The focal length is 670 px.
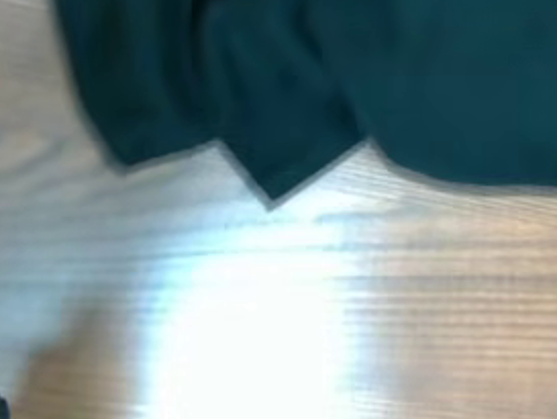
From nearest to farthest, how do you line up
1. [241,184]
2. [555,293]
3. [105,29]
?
1. [105,29]
2. [241,184]
3. [555,293]

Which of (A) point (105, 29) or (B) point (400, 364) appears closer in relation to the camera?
(A) point (105, 29)

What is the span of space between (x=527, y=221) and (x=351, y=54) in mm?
141

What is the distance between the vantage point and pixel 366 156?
0.35m

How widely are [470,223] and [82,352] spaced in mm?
225

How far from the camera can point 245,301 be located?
1.214ft

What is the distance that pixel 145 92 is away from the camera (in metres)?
0.33

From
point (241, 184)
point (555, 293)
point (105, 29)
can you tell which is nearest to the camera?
point (105, 29)

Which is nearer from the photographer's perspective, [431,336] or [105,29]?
[105,29]

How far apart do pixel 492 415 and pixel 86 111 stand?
0.30 meters

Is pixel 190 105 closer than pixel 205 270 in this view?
Yes

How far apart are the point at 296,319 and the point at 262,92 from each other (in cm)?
13.0

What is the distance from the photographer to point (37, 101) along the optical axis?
1.062 feet

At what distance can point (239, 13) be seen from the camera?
12.44 inches

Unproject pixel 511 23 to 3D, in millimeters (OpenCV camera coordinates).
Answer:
(119, -95, 329)

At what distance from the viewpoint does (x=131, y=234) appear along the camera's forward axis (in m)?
0.35

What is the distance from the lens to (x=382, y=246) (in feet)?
1.20

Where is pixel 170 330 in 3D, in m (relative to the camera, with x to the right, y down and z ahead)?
(-0.059, 0.066, 0.371)

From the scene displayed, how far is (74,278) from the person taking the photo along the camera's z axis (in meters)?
0.36

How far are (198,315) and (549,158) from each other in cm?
21.3

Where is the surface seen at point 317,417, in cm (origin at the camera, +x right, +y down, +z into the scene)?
(2.4, 12.4, 40.0)

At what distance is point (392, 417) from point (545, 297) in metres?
0.12

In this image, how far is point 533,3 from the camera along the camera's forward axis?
1.071ft
